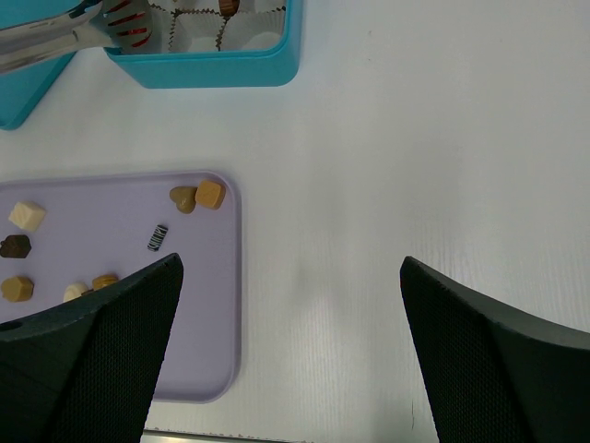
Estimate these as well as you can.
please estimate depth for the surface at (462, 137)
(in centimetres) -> about 33.3 centimetres
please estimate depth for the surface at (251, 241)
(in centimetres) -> about 35.2 centimetres
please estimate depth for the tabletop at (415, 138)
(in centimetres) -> about 34.0 centimetres
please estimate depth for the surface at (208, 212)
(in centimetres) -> about 36.1 centimetres
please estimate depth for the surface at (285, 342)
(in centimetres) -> about 33.5 centimetres
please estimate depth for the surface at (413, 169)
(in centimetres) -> about 33.6 centimetres
